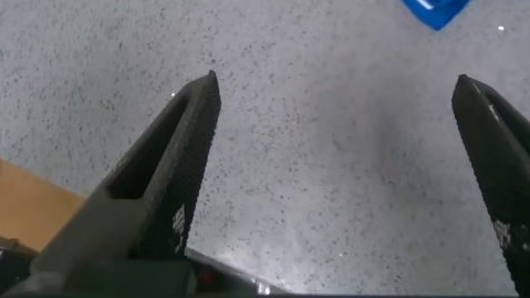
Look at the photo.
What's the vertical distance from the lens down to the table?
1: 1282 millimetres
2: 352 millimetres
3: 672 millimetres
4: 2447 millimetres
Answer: 2
